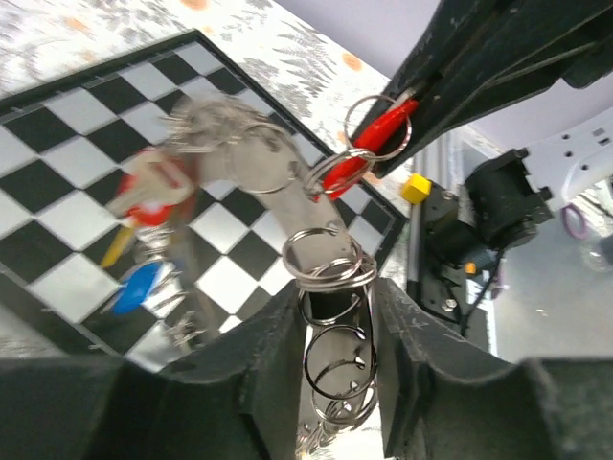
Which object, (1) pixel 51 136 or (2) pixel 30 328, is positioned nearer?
(2) pixel 30 328

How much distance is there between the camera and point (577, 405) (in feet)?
0.09

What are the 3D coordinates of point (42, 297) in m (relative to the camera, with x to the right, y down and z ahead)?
(-0.162, 0.042, 0.268)

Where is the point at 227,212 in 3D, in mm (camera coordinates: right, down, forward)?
(-67, -15, 362)

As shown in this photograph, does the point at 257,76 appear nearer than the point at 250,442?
No

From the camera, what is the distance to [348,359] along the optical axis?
0.13 meters

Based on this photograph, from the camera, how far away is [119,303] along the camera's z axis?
0.28m

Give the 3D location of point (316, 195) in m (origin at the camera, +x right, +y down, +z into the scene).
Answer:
(0.003, -0.010, 0.126)

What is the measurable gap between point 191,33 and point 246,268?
0.28m

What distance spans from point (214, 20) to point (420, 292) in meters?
0.41

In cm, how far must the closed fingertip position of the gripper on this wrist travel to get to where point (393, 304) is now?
4.1

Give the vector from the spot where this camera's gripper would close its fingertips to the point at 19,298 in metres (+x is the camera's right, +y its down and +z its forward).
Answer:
(-0.184, 0.021, 0.115)

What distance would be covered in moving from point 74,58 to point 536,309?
608 millimetres

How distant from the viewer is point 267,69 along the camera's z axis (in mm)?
520

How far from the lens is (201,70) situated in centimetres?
43.5

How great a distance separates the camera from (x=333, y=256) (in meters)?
0.13

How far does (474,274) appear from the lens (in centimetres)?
50.5

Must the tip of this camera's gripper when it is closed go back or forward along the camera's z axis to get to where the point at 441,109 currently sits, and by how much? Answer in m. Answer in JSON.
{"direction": "back", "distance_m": 0.038}

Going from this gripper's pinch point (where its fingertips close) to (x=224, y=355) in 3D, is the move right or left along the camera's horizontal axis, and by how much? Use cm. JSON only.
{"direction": "left", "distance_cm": 2.8}

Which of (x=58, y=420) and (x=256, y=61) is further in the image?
(x=256, y=61)

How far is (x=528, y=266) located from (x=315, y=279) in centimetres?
56.1

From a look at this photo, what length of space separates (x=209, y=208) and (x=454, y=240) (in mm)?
267

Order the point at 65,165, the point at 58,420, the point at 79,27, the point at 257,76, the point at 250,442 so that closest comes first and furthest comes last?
the point at 58,420, the point at 250,442, the point at 65,165, the point at 79,27, the point at 257,76

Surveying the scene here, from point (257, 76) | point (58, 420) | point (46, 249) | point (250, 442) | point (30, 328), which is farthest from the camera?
point (257, 76)

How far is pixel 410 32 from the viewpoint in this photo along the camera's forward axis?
24.32 inches

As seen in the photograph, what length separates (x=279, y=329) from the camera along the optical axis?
0.306 ft

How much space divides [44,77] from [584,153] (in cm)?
47.9
